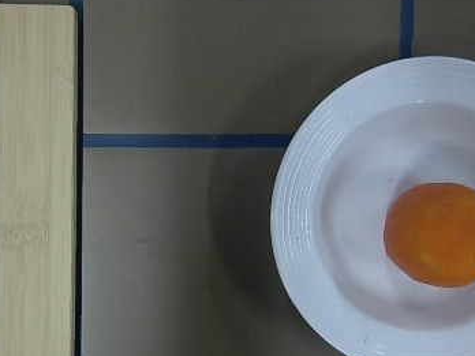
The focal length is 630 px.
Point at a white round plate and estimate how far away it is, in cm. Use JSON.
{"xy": [412, 122], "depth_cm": 45.2}
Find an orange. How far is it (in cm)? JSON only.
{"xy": [442, 229], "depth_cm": 40.3}
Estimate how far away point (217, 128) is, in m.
0.468
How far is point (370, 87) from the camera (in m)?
0.437
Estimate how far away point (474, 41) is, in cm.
46.7
